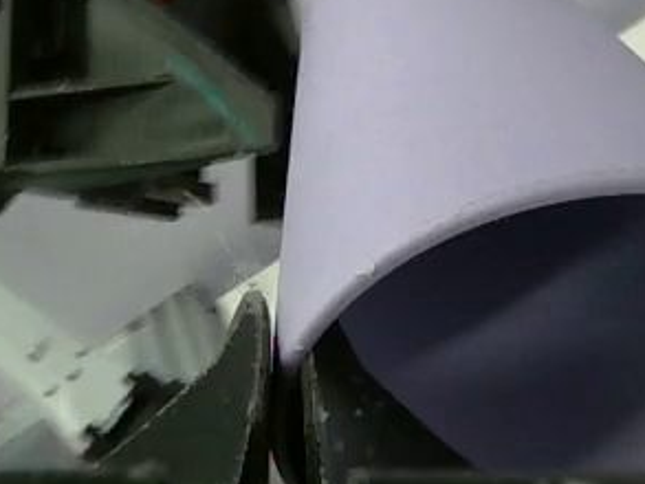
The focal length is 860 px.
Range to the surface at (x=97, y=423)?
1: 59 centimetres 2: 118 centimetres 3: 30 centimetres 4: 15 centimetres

1

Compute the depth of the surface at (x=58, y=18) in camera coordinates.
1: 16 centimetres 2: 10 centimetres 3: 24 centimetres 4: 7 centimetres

3

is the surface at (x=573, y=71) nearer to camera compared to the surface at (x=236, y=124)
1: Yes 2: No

1

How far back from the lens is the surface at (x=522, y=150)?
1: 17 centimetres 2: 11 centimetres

2

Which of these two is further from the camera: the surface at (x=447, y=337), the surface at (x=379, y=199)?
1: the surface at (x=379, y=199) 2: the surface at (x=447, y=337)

2

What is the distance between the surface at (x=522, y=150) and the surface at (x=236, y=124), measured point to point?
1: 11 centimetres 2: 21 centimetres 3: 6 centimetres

1

